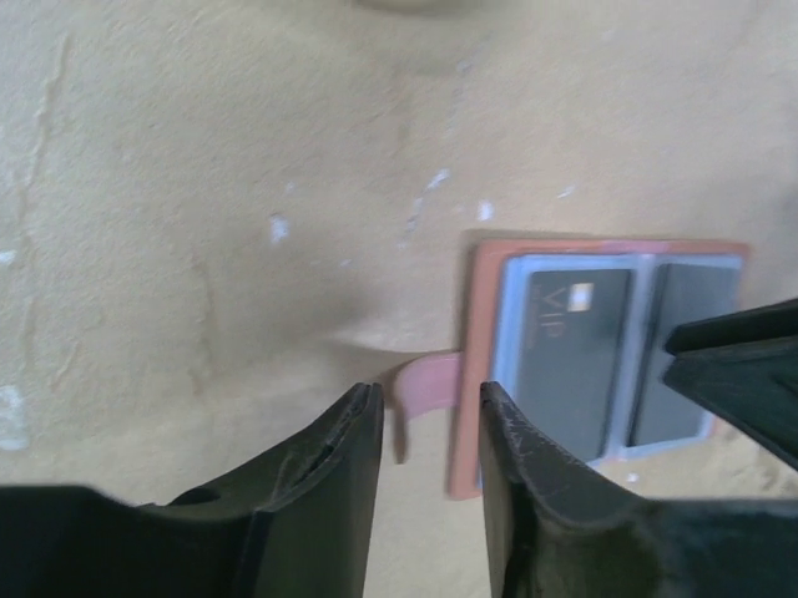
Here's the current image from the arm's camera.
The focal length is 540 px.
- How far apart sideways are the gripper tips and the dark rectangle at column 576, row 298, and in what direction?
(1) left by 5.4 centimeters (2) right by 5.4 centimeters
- 2
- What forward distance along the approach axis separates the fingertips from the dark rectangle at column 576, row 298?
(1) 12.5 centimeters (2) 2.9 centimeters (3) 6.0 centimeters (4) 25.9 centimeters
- 3
